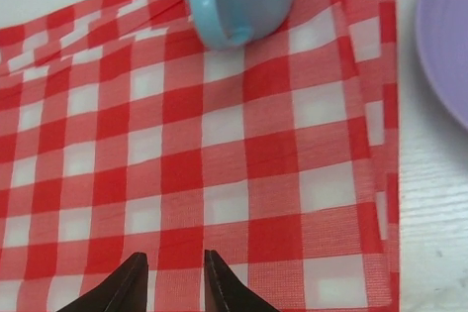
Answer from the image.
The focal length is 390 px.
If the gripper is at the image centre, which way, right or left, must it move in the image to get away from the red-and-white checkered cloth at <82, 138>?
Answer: right
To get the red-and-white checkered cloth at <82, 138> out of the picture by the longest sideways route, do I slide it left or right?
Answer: right
